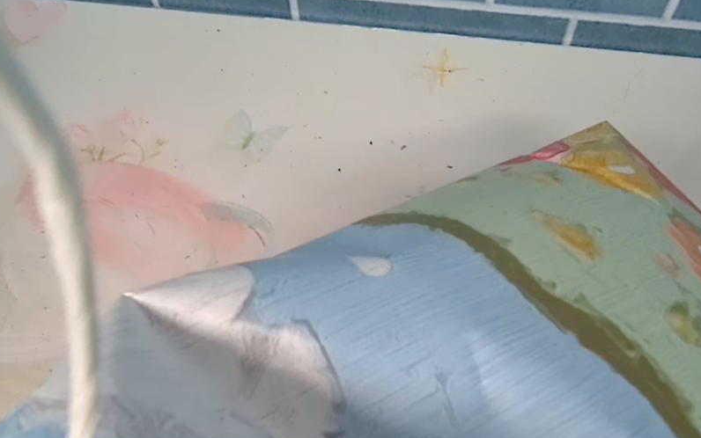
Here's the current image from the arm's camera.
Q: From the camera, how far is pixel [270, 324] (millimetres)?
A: 128 millimetres
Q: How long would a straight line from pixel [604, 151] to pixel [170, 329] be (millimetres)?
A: 176 millimetres
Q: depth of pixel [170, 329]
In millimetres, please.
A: 121 millimetres
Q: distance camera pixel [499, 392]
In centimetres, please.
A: 13 centimetres
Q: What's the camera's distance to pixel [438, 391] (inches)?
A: 5 inches
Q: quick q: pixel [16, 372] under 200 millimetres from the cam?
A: No
